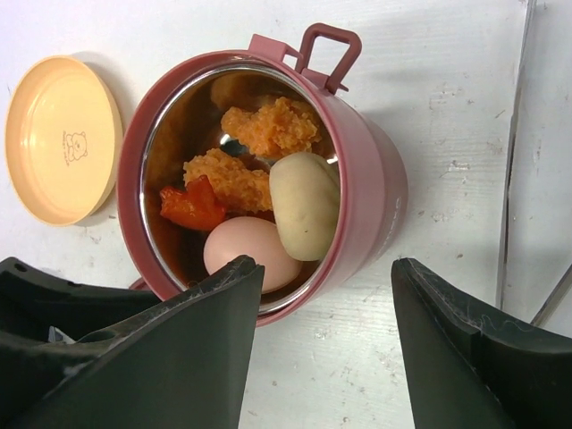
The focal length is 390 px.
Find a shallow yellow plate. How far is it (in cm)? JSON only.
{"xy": [63, 120], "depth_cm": 47.8}
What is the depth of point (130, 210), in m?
0.23
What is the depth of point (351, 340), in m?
0.35
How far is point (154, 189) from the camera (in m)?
0.24
